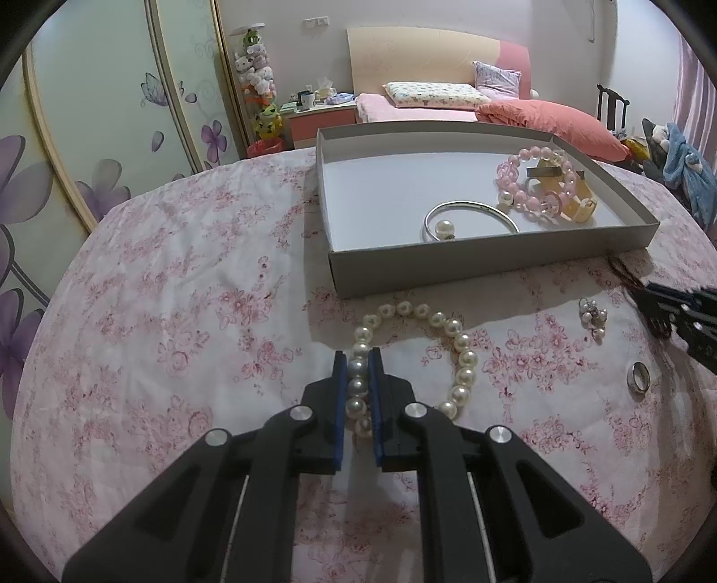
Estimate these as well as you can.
How far does the camera sit from pixel [272, 398] (centimetres)?
11.9

How far does the camera sit from pixel [175, 230] (centimetres)?
22.1

How far does the camera sit from pixel [318, 265] (centimetres)?
17.1

How far does the camera sit from pixel [405, 90] (centimetres)?
134.7

How far does the camera sit from pixel [343, 218] (centimetres)?
19.9

How far does the camera sit from pixel [143, 384] (centimetres)?
12.2

